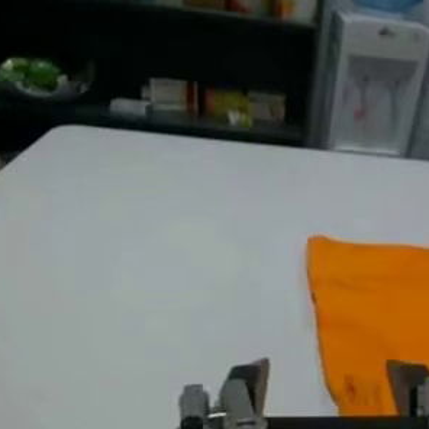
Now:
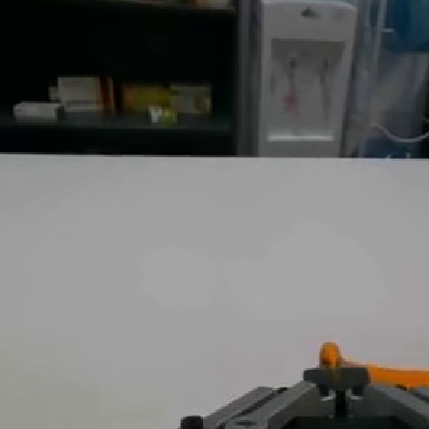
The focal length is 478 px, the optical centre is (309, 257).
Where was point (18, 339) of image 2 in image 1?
[141, 269]
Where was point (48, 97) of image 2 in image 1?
[140, 95]
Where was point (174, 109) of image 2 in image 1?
[251, 114]
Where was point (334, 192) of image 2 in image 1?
[401, 188]
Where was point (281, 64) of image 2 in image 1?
[355, 79]
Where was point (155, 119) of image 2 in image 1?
[233, 122]
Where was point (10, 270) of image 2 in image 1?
[132, 219]
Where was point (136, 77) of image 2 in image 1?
[219, 83]
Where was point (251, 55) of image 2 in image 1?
[327, 69]
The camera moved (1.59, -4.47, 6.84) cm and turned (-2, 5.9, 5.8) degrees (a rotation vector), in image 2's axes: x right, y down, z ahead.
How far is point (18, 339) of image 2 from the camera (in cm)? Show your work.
In image 1: (141, 269)
Lens distortion: small
Without the rotation = (141, 269) rotated by (2, -5.9, -5.8) degrees = (85, 273)
Shift in x = 85 - 18 = 67 px
Pixels from centre = 85 - 309 = -224 px
Depth = (focal length * move right - pixels from centre * move ahead) / shift = (478 * 1.59 - (-224) * 6.84) / 67 = (760.02 - (-1532.16)) / 67 = 2292.18 / 67 = 34.2 cm
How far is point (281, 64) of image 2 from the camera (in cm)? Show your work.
In image 1: (355, 79)
Lens distortion: small
Without the rotation = (355, 79) rotated by (2, -5.9, -5.8) degrees = (287, 59)
Shift in x = 287 - 281 = 6 px, too small to triangulate
Depth: about 151.1 cm
